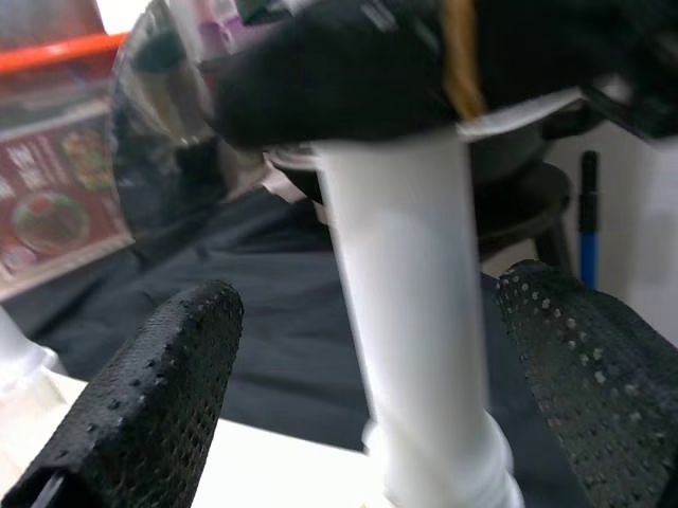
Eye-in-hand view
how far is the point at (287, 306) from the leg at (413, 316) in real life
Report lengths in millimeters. Approximately 251 mm.
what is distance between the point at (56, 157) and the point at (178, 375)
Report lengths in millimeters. Approximately 668 mm.
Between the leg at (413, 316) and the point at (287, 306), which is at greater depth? The point at (287, 306).
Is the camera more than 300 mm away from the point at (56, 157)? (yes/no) Yes.
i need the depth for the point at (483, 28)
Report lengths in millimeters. Approximately 69 mm.
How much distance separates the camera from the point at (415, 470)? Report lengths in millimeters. Approximately 137 mm.
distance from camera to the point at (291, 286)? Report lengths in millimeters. Approximately 378 mm.
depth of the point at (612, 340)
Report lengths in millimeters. Approximately 65 mm.
